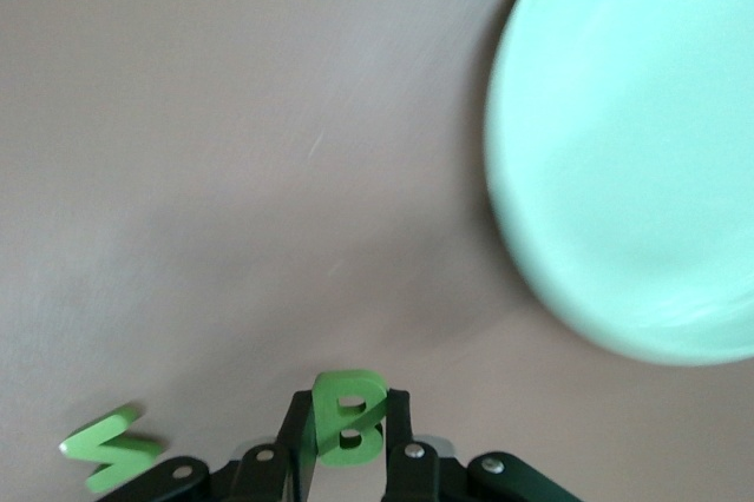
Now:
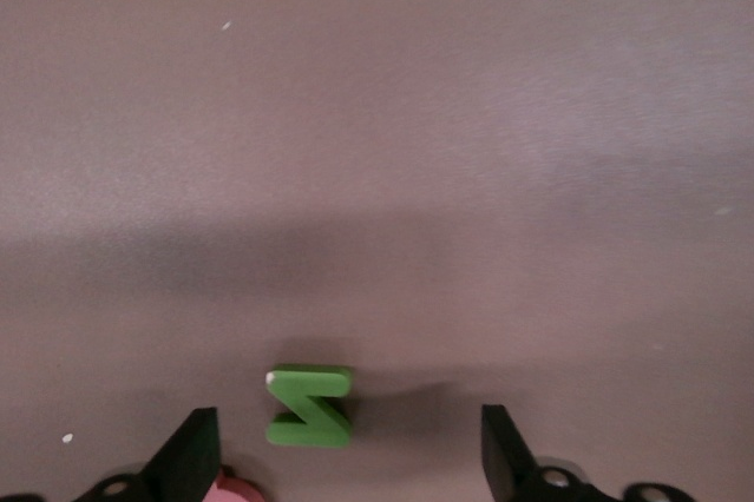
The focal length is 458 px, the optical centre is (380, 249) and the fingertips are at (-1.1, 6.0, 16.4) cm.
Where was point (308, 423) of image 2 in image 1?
[116, 463]
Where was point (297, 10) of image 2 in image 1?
out of view
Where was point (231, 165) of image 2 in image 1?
out of view
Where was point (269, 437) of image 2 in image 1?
[92, 490]
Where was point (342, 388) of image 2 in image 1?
[120, 424]
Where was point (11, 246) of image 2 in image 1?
out of view
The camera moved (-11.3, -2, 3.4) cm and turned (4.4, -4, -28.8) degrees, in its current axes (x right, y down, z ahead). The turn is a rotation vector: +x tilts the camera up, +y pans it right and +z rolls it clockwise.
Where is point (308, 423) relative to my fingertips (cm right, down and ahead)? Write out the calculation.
Match in image 1: (116, 463)
Lens distortion: small
Corrected for the turn = (116, 463) rotated by (-4.4, 4, 28.8) degrees = (73, 349)
Disparity in x = 73 - 308 = -235 px
Pixels from centre = 73 - 380 = -307 px
Depth = (focal length · move right - pixels from centre · move ahead) / disparity = (458 · (-11.3) - (-307) · 3.4) / (-235) = (-5175.4 - (-1043.8)) / (-235) = -4131.6 / (-235) = 17.6 cm
Right of the camera = (x - centre x) · depth / focal length = (308 - 380) · 17.6 / 458 = -2.8 cm
Down from the camera = (y - centre y) · depth / focal length = (423 - 249) · 17.6 / 458 = 6.7 cm
From the fingertips = (right, down, depth) - fingertips = (-2.8, 6.7, 17.6) - (-1.1, 6.0, 16.4) = (-1.7, 0.7, 1.2) cm
Between the fingers? maybe
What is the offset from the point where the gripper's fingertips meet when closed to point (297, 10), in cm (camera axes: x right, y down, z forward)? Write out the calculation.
Match in image 1: out of view, so can't triangulate
Depth by eye ≈ 16.1 cm
Right of the camera = (x - centre x) · depth / focal length = (297 - 380) · 16.1 / 458 = -2.9 cm
Down from the camera = (y - centre y) · depth / focal length = (10 - 249) · 16.1 / 458 = -8.4 cm
From the fingertips = (right, down, depth) - fingertips = (-2.9, -8.4, 16.1) - (-1.1, 6.0, 16.4) = (-1.8, -14.4, -0.3) cm
Between the fingers? no
